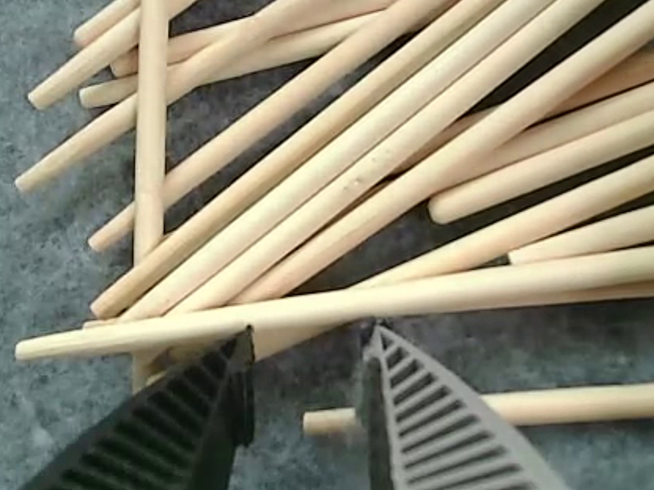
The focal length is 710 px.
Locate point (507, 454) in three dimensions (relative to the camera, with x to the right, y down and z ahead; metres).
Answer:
(0.023, 0.027, 0.093)

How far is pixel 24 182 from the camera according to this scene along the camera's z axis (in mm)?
141

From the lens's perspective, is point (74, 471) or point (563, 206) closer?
point (74, 471)

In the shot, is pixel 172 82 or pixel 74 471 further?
pixel 172 82

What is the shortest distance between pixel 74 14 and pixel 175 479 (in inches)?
4.15

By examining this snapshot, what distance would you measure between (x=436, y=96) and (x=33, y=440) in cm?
10.4

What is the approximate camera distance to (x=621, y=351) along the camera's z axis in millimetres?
132

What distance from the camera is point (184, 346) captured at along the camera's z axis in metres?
0.128

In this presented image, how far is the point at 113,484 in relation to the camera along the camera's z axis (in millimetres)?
90

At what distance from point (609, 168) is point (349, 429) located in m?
0.067

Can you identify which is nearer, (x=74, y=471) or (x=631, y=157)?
(x=74, y=471)

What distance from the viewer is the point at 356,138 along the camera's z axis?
0.127 m

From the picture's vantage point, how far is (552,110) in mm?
133

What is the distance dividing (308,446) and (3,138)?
0.299 feet

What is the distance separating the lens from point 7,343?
146 millimetres

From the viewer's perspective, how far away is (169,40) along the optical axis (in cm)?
14.2

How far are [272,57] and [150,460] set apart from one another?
81 millimetres

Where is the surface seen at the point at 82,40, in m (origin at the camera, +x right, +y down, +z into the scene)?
(-0.050, -0.042, 0.143)

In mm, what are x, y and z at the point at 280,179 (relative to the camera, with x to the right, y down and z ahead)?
(-9, -12, 132)

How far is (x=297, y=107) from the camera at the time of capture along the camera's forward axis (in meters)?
0.137
